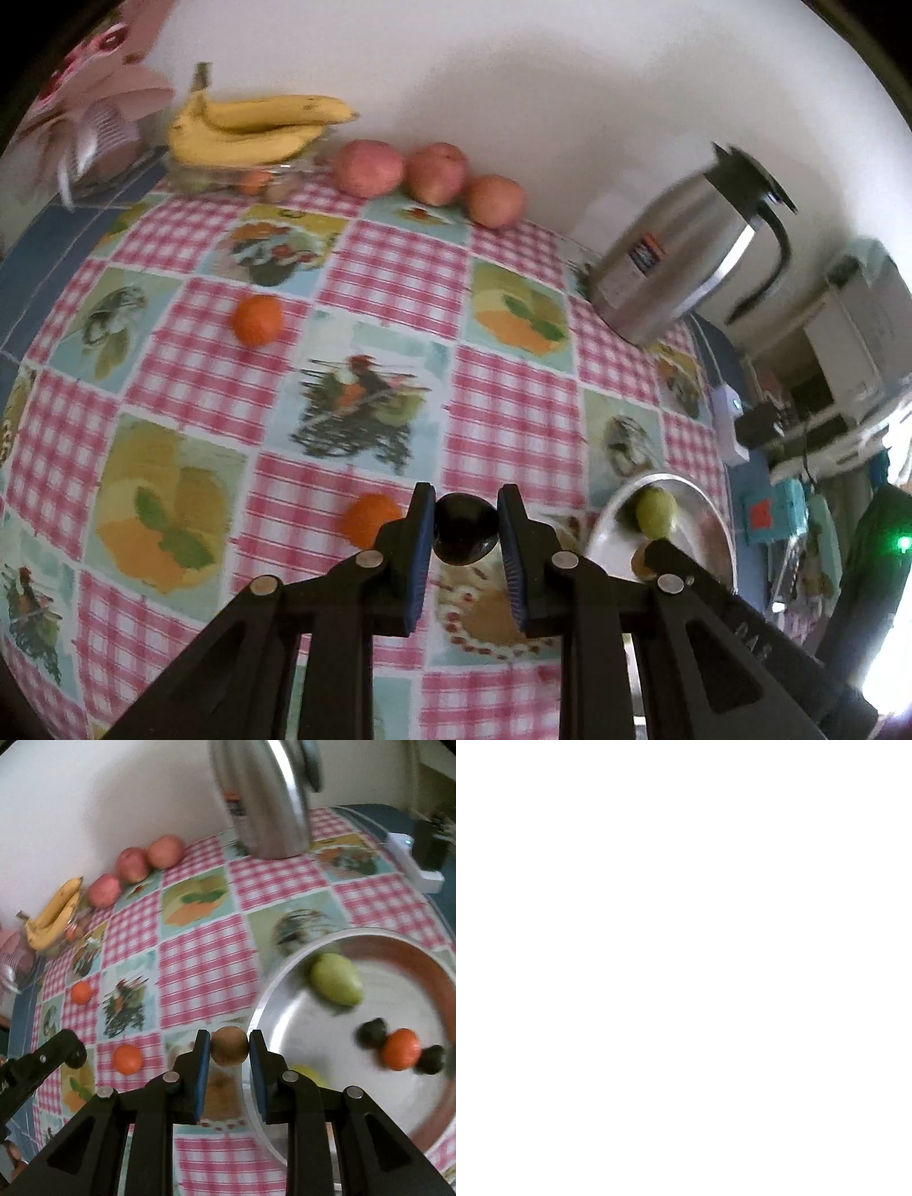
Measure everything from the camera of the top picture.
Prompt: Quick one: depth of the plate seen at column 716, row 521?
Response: 27.1 cm

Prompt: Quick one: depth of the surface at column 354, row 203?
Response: 31.8 cm

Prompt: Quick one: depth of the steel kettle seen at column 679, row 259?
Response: 28.2 cm

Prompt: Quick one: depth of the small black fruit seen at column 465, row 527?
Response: 11.2 cm

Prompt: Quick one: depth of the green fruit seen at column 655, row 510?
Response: 24.5 cm

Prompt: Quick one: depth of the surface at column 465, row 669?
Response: 17.3 cm

